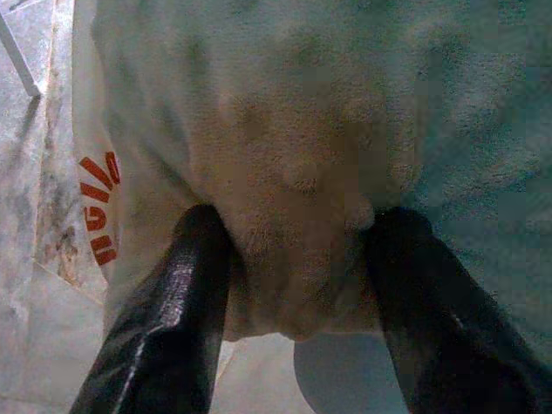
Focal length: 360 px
1. closer one? the surface at (5, 170) / the surface at (205, 238)
Tell me briefly.
Going with the surface at (205, 238).
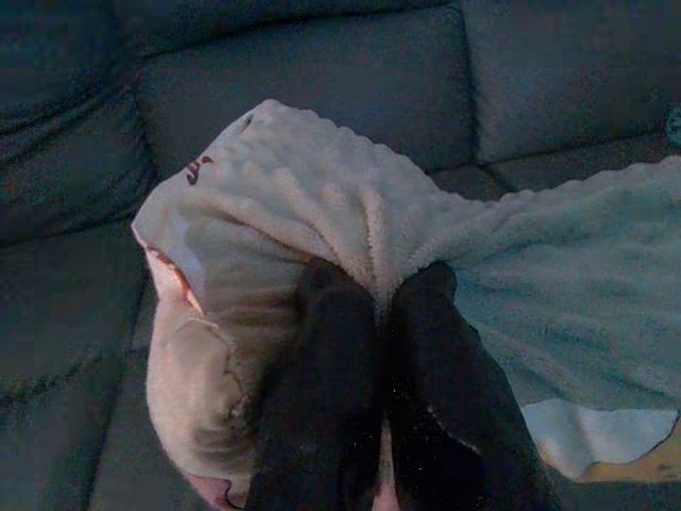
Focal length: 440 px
2. closer one? the surface at (246, 203) / the surface at (219, 310)
Tell me briefly.
Going with the surface at (219, 310).
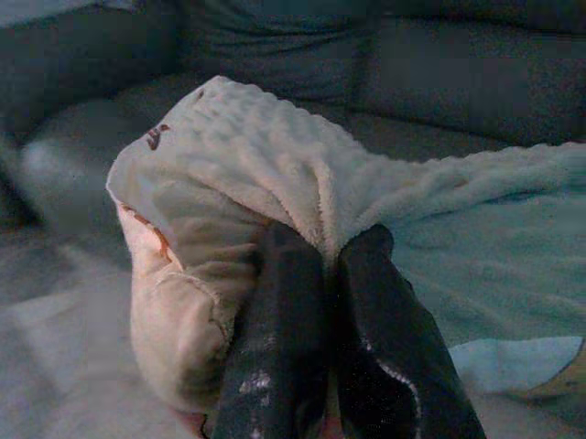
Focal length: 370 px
3. closer one? the surface at (82, 336) / the surface at (287, 130)
Tell me briefly.
Going with the surface at (287, 130).
